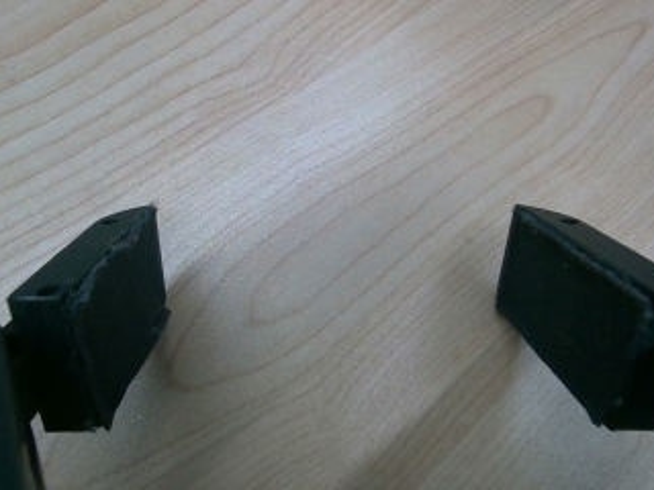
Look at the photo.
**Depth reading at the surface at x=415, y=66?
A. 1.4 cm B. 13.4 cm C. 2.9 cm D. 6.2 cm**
B.

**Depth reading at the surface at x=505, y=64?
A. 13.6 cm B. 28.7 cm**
A.

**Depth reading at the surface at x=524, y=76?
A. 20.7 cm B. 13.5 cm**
B.

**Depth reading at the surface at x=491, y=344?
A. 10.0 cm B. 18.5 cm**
A.

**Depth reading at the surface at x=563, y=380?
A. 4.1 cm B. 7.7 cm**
B.

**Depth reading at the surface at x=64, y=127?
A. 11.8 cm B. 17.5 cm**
A.

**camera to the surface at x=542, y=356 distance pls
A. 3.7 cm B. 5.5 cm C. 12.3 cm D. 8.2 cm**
D.

